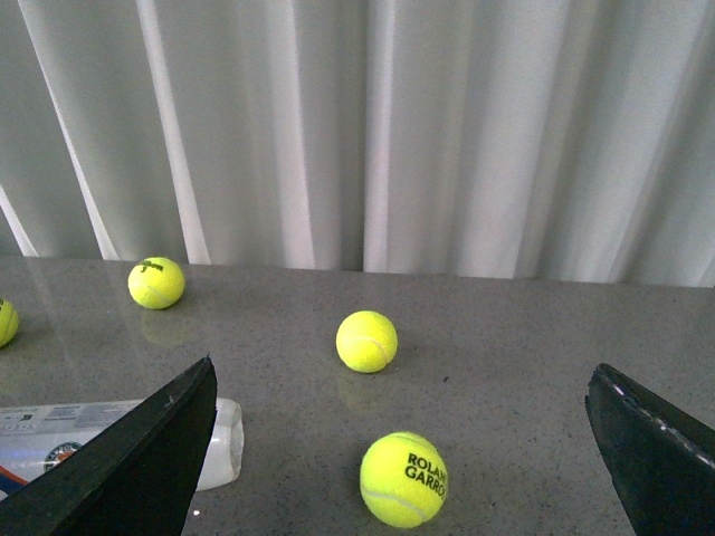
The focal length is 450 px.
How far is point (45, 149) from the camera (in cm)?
64.7
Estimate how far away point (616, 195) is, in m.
0.618
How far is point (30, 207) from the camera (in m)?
0.687
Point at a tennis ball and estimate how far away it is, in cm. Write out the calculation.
Position in the image: (403, 469)
Edges: (363, 499), (441, 460)
Apparent size = √((441 − 363)² + (499 − 460)²) = 87 px
Physical size ≈ 6.6 cm
Distance = focal length × physical size / apparent size = 450 × 6.6 / 87 = 34.1 cm
